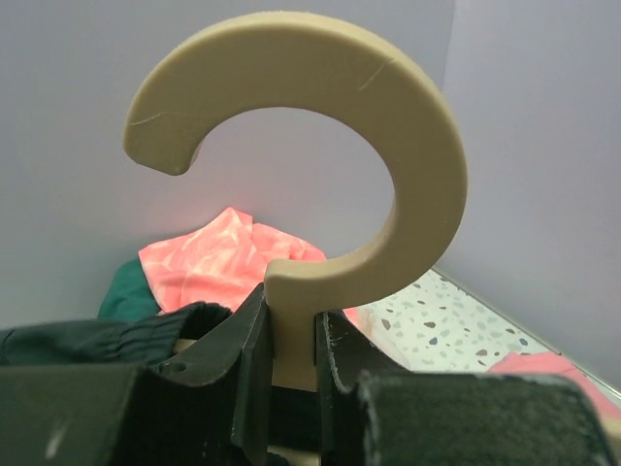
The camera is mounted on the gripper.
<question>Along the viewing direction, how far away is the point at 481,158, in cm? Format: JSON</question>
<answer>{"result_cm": 68.9}</answer>
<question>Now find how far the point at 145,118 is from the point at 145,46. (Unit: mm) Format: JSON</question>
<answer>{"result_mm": 483}</answer>
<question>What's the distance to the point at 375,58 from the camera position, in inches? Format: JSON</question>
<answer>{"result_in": 2.5}</answer>
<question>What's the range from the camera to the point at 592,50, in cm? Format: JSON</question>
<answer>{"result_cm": 50.6}</answer>
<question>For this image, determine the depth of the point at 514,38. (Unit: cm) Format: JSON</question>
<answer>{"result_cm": 59.1}</answer>
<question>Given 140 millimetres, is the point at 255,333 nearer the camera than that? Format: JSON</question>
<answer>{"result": true}</answer>
